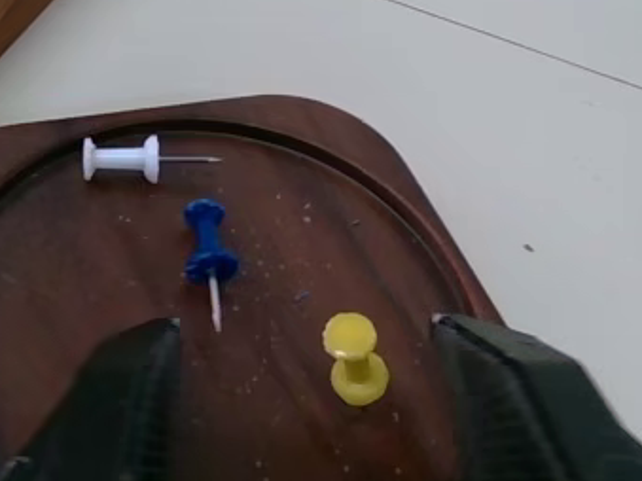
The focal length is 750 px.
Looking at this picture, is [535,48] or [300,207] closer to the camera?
[300,207]

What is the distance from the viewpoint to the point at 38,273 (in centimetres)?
11.6

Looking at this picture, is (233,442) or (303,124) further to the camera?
(303,124)

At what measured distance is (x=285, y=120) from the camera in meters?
0.15

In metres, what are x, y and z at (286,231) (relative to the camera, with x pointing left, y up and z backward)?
(0.006, 0.001, -0.137)

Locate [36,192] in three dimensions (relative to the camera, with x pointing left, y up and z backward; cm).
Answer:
(4.9, 0.8, -12.5)

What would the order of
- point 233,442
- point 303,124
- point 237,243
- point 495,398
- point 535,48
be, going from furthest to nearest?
point 535,48 > point 303,124 > point 237,243 > point 233,442 > point 495,398

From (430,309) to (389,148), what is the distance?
0.04 m

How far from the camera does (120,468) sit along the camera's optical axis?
2.55 inches

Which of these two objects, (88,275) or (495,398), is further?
(88,275)

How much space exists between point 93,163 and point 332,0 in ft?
0.32

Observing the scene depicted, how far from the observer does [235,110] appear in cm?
14.9

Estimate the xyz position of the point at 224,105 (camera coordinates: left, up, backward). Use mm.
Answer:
(19, 27, -149)

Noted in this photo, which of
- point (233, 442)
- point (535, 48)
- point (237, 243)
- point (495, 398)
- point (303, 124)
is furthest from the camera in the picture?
point (535, 48)

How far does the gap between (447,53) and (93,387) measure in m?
0.15

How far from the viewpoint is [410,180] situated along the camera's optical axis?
152mm

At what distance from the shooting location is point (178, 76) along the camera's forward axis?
0.17 meters

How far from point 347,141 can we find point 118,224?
0.05 m

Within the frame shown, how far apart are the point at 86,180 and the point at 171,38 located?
0.186 ft

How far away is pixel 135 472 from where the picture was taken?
6.7 centimetres

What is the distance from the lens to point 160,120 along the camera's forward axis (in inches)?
5.61

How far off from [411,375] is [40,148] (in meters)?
0.08

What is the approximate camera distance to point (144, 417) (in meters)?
0.08
